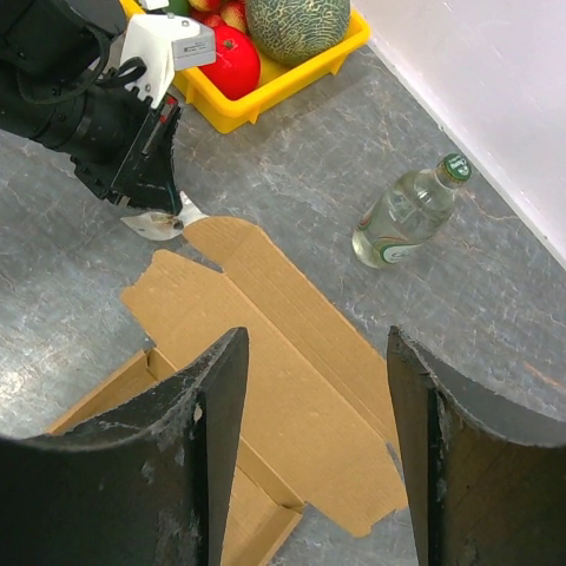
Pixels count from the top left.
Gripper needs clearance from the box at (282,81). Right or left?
Right.
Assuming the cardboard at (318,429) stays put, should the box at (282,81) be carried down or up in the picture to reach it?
Down.
